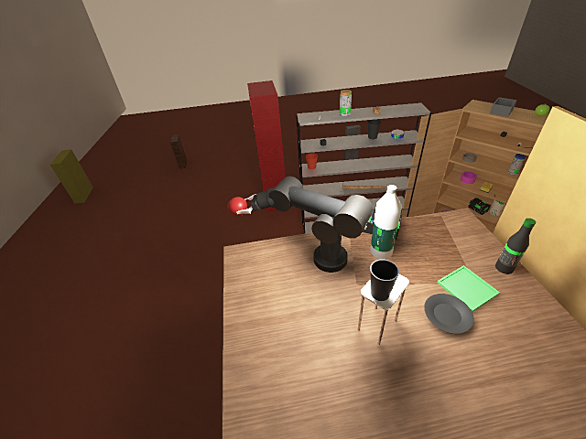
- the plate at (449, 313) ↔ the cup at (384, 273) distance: 35.8 cm
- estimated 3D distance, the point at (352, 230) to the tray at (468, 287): 48.0 cm
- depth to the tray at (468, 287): 111.2 cm
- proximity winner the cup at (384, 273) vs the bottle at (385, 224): the cup
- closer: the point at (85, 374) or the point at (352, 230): the point at (352, 230)
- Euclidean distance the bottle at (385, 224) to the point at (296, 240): 39.8 cm
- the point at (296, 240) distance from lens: 135.5 cm
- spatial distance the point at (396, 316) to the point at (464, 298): 26.6 cm
